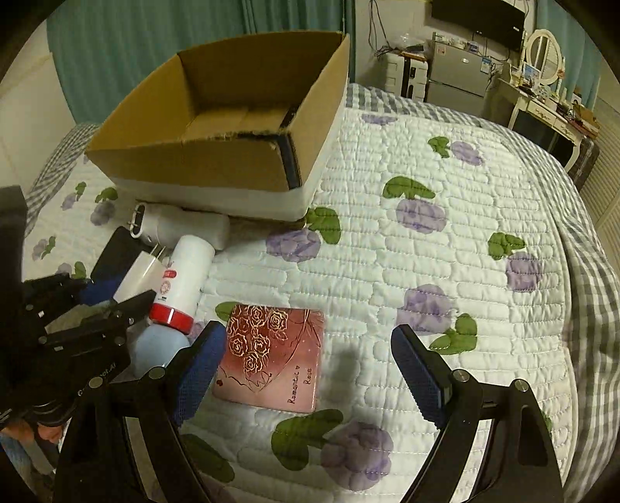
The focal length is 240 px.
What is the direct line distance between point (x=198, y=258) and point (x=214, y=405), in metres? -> About 0.113 m.
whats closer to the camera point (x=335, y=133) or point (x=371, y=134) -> Point (x=335, y=133) sits closer.
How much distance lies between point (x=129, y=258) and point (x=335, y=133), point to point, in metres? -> Estimated: 0.232 m.
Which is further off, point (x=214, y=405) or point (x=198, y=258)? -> The more distant is point (x=198, y=258).
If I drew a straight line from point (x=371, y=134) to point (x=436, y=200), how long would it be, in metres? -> ~0.112 m
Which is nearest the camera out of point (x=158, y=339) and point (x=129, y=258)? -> Pretty sure it's point (x=158, y=339).
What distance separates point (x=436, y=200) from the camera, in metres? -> About 0.200 m from the camera.
